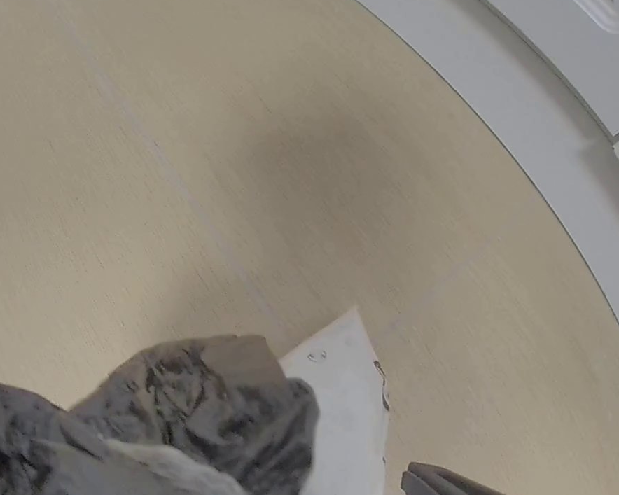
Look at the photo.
[request] depth of the surface at column 377, row 207
[m] Return JSON.
[reply] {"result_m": 0.244}
[request] Depth estimate for the surface at column 328, row 318, please. [m] Return JSON.
[reply] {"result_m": 0.205}
[request] Measure the surface at column 367, row 316 to the surface at column 36, row 4, straight line. [m] Return JSON.
[reply] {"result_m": 0.392}
[request] Estimate, in the real 3D scene, the distance from the surface at column 431, row 165 to the surface at column 377, row 207. [m] Return JSON.
[reply] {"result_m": 0.067}
[request] What depth would a depth sensor at the camera report for the surface at column 205, row 88, in m? Return JSON.
[reply] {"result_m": 0.245}
[request] quick q: the surface at column 36, row 4 under 0.1 m from the cam? Return JSON.
[reply] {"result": false}
[request] How far away does the surface at column 232, row 10 sit from the point where this was shot, in m? Return JSON.
[reply] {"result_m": 0.291}
[request] Which one is more in the foreground, the surface at column 367, row 316 or the surface at column 431, row 165? Return JSON.
[reply] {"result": "surface at column 367, row 316"}
